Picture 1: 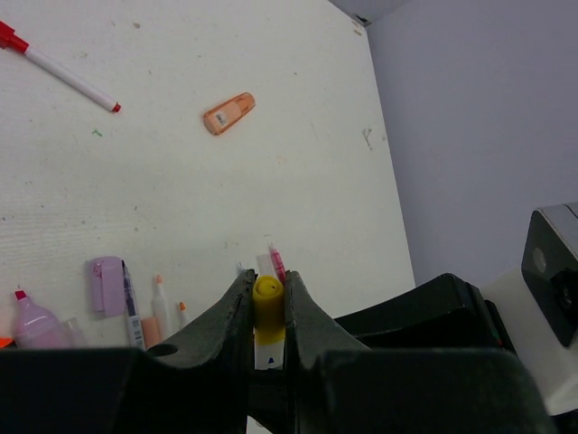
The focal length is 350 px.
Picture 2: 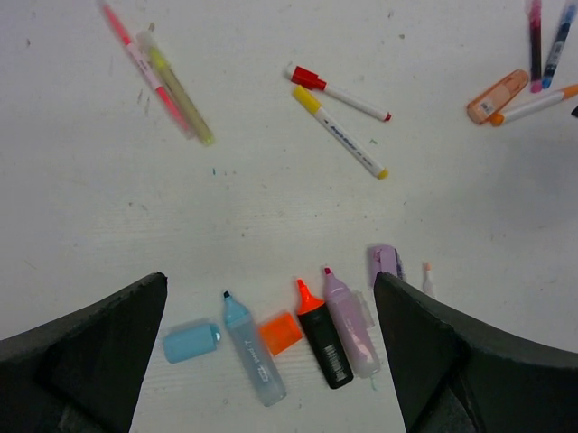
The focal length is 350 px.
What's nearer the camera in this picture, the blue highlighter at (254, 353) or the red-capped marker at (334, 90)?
The blue highlighter.

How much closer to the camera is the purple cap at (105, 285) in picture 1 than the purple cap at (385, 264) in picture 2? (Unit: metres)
0.061m.

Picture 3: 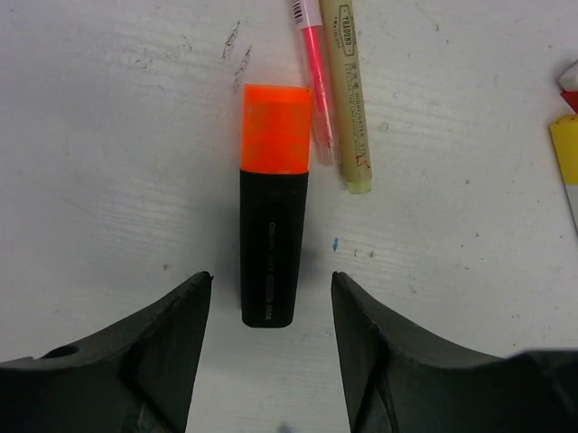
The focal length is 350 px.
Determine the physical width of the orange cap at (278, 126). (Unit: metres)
0.027m.

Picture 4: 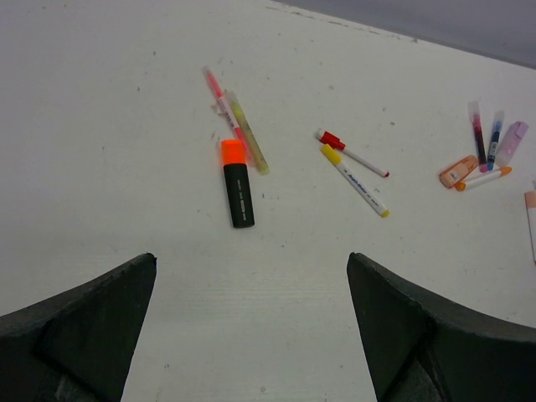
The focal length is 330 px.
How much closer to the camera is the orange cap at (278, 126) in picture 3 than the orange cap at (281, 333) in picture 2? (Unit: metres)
0.172m.

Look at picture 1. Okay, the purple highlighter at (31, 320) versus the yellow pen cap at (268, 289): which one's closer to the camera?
The yellow pen cap.

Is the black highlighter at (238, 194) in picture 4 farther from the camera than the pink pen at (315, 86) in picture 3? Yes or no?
Yes.

